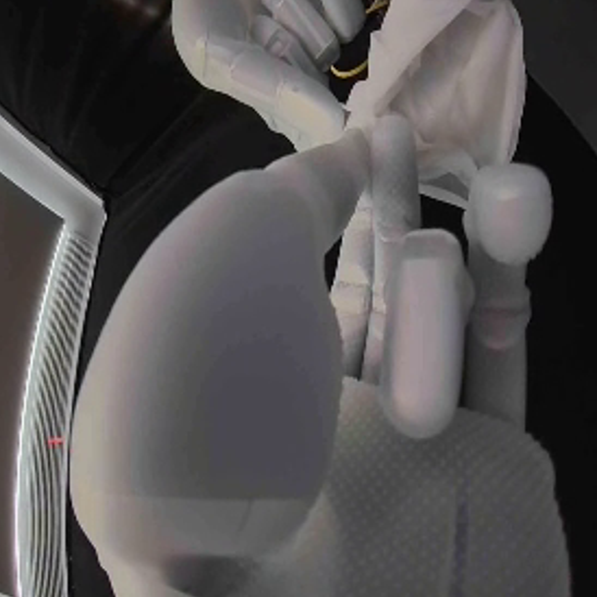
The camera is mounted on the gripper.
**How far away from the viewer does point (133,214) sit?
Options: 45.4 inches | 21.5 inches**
45.4 inches

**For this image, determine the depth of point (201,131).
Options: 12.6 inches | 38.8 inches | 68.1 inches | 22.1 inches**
38.8 inches

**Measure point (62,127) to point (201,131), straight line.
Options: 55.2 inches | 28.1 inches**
28.1 inches

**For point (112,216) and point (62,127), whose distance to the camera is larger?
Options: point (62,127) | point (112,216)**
point (112,216)

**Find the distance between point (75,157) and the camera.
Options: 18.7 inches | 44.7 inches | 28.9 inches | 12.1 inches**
44.7 inches

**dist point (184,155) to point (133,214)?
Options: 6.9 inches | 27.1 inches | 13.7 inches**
13.7 inches

